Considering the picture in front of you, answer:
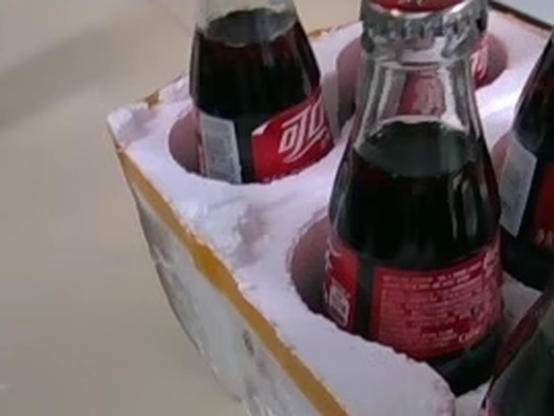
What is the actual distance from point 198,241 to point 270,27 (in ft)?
0.23

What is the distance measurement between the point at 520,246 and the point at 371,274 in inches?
2.34

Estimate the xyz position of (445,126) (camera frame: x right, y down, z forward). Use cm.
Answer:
(3.9, -1.9, 20.2)

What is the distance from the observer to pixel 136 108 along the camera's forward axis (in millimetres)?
308

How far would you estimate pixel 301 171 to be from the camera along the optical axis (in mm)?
280

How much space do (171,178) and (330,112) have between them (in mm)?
62

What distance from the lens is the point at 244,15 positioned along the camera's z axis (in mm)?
259

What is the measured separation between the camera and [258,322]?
236 millimetres

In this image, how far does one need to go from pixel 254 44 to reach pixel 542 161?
9.2cm

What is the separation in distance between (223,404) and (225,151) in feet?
0.35

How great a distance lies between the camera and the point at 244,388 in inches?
11.50

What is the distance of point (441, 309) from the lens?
21.7 centimetres

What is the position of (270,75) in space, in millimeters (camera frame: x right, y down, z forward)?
(-3, -42, 267)

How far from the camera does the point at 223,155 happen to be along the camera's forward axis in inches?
11.05

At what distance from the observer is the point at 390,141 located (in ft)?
0.67

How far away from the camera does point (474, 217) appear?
0.21m

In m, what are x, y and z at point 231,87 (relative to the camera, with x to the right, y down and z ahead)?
(-0.015, -0.039, 0.268)
